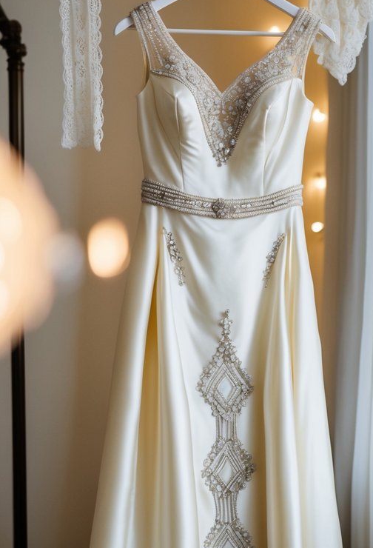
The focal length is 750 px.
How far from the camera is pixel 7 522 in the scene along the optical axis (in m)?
2.55

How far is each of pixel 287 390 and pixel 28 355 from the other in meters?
1.18

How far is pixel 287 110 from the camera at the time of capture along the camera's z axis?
173 centimetres

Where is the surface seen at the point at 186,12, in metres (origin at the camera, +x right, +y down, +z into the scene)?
(0.00, -0.88, 2.52)

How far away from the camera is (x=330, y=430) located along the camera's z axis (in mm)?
2380

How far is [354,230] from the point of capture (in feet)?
6.65

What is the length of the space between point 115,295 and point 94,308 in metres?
0.08

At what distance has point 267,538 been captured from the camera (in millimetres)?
1690

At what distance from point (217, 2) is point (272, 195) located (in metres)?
1.08

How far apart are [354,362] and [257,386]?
1.37ft

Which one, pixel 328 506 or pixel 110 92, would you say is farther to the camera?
pixel 110 92

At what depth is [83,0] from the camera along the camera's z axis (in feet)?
5.35

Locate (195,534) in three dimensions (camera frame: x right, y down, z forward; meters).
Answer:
(0.02, 0.57, 1.62)

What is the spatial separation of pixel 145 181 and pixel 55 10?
1091 millimetres

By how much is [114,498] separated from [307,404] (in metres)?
0.47

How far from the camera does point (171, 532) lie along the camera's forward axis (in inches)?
63.4

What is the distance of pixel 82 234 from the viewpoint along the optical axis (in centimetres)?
255

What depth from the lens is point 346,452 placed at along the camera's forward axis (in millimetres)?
2088

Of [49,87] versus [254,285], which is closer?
[254,285]

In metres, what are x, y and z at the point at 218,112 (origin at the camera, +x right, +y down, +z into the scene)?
(0.08, -0.38, 1.76)

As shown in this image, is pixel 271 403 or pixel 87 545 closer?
pixel 271 403
